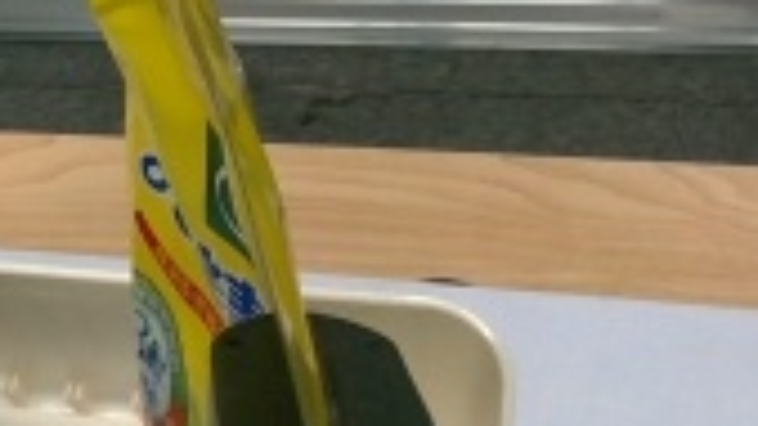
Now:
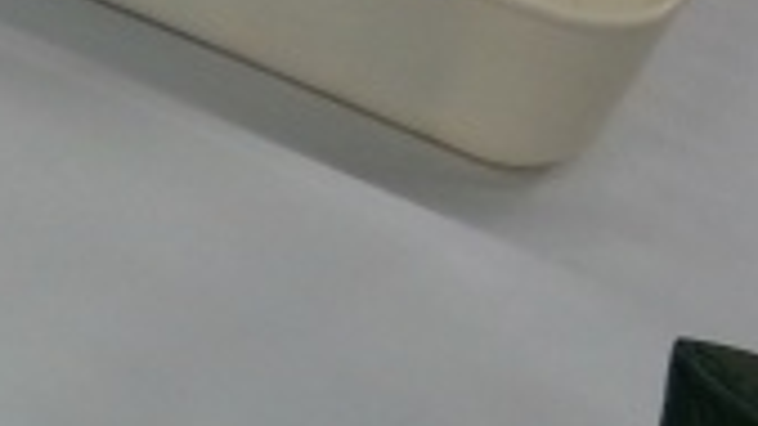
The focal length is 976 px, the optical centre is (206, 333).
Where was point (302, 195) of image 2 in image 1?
out of view
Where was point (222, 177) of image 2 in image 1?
out of view
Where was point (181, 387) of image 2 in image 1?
out of view
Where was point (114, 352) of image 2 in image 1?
out of view
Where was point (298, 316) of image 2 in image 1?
out of view
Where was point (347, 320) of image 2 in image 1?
out of view
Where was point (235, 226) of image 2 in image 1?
out of view
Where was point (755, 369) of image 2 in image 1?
on the gripper
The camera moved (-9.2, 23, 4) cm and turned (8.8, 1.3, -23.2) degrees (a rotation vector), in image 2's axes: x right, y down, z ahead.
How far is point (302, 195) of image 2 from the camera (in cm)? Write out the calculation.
In image 1: out of view, so can't triangulate
Depth by eye: about 21.7 cm
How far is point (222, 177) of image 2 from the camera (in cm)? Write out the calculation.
In image 1: out of view, so can't triangulate
Depth by eye: about 21.8 cm
